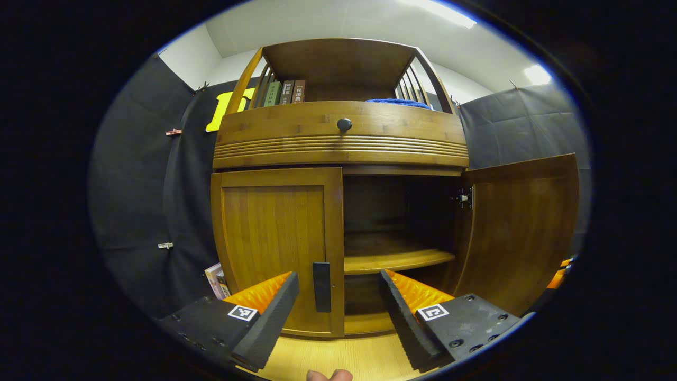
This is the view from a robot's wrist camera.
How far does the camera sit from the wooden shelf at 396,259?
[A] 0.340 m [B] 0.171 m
A
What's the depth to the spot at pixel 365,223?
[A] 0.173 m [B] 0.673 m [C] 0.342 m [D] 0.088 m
B
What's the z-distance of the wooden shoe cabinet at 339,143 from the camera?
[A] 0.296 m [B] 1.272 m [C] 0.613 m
A
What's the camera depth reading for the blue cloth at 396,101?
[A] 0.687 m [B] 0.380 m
B
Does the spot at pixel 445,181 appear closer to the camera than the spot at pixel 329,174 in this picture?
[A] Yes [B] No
B
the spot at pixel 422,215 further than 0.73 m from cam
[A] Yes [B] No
B
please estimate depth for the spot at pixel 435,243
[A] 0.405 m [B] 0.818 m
A
